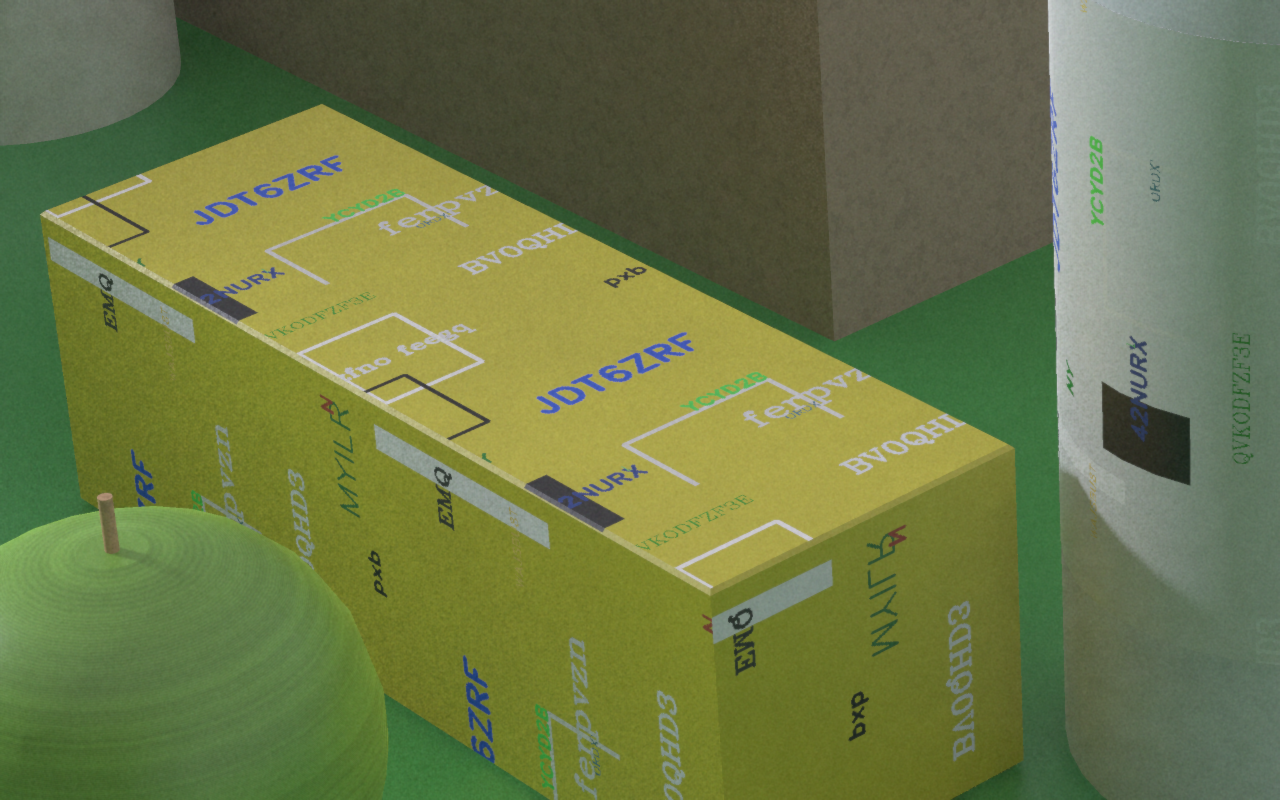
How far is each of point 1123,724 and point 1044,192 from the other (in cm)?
22.4

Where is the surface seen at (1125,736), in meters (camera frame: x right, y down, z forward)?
(0.085, 0.059, 0.784)

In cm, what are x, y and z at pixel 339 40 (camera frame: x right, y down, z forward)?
(-7.2, -8.6, 107.2)

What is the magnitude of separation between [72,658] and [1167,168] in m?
0.19

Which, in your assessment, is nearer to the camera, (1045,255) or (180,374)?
(180,374)

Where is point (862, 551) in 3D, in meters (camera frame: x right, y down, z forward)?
(0.038, 0.026, 0.760)

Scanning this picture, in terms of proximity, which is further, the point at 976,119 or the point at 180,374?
the point at 976,119

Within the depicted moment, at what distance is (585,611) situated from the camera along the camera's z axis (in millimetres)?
773

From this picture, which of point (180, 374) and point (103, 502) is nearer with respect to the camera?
point (103, 502)

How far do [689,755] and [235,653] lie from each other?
0.08 meters

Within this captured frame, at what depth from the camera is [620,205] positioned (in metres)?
1.00

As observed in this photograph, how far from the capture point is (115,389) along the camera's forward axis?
88.5cm

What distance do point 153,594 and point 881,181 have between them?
0.868 ft

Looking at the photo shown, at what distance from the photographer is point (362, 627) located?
0.84 meters

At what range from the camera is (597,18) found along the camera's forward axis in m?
0.98

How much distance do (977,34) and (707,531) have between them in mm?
227

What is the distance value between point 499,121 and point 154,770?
1.106 ft

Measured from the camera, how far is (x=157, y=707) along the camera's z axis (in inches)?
28.35

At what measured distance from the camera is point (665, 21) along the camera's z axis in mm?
962

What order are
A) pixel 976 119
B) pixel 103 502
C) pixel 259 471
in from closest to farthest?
pixel 103 502 → pixel 259 471 → pixel 976 119

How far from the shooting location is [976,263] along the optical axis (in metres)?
0.97

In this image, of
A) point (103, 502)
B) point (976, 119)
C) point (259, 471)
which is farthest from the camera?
point (976, 119)

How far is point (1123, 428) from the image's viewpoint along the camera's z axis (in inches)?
29.65
